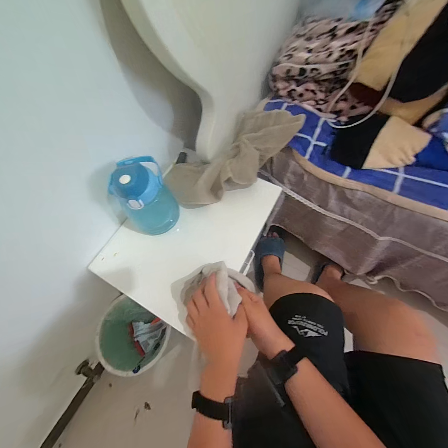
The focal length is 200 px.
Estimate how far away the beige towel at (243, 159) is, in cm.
56.6
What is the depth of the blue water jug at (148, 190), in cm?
47.1
